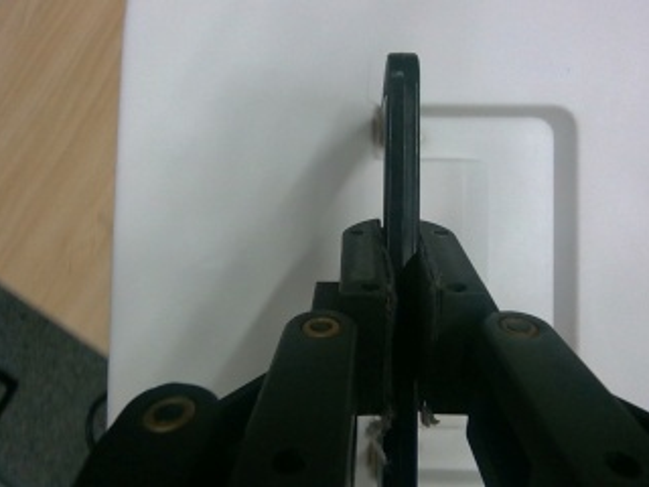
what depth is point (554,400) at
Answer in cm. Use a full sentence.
The estimated depth of point (554,400) from the camera is 5.5 centimetres.
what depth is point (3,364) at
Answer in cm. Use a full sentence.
The estimated depth of point (3,364) from the camera is 105.4 centimetres.
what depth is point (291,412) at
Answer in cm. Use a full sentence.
The estimated depth of point (291,412) from the camera is 5.6 centimetres.
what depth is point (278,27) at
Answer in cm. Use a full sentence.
The estimated depth of point (278,27) from the camera is 18.4 centimetres.
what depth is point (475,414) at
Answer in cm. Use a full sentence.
The estimated depth of point (475,414) from the camera is 7.5 centimetres.
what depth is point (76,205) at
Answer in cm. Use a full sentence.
The estimated depth of point (76,205) from the camera is 35.3 centimetres.
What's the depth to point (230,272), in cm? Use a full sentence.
The camera is separated from point (230,272) by 18.4 centimetres.
